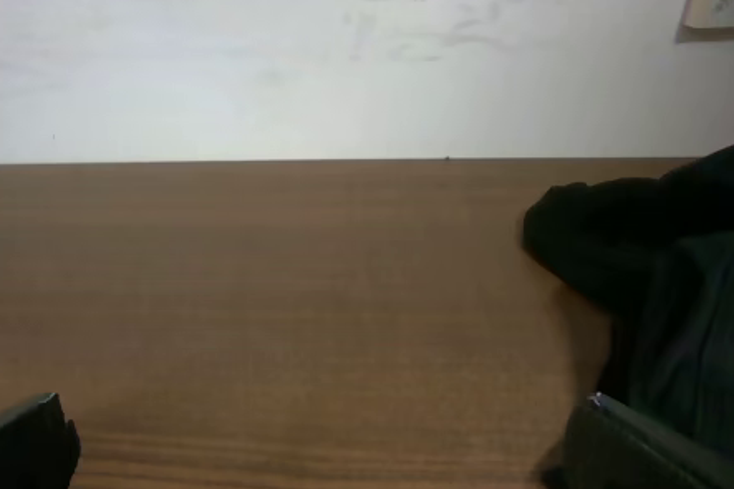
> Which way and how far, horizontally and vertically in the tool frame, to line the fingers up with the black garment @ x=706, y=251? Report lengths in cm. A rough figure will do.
right 21 cm, then down 6 cm
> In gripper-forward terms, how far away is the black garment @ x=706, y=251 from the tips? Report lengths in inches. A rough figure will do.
roughly 7 in
